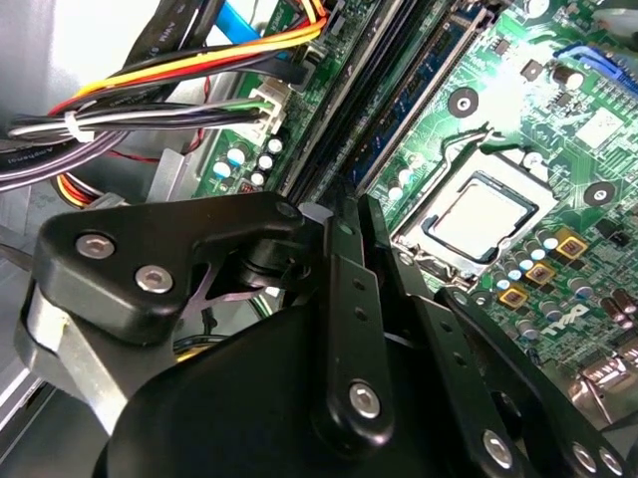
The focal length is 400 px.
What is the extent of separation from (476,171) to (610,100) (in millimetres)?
54

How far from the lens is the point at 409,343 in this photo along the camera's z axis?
3.79 inches

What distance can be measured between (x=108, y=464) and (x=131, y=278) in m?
0.031

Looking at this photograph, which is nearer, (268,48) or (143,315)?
(143,315)

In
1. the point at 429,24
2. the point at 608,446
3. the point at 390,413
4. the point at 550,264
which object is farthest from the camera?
the point at 550,264

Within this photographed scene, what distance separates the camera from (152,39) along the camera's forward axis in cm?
10.5

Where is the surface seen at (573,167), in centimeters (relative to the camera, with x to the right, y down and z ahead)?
(10.8, -2.9, 16.5)

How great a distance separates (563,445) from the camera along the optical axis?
0.267ft

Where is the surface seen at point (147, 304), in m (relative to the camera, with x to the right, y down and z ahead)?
(-0.030, 0.012, 0.069)

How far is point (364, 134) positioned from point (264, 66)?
0.057 meters

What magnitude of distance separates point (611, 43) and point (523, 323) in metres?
0.141

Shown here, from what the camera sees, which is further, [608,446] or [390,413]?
[608,446]

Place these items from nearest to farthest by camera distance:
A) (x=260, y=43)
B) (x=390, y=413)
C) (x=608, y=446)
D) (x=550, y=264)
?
(x=390, y=413) → (x=608, y=446) → (x=260, y=43) → (x=550, y=264)

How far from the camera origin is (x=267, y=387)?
68mm

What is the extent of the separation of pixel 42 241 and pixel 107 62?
14.2cm

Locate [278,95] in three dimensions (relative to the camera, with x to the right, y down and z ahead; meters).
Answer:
(-0.014, -0.052, 0.144)

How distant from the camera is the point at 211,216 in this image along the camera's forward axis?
0.098 metres

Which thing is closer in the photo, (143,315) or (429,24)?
(143,315)

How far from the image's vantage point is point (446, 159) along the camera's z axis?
166 mm

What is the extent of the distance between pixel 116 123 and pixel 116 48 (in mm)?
81

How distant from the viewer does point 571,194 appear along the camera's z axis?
6.76 inches

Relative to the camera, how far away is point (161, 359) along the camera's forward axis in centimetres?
7.3

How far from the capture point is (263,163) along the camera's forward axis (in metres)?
0.166
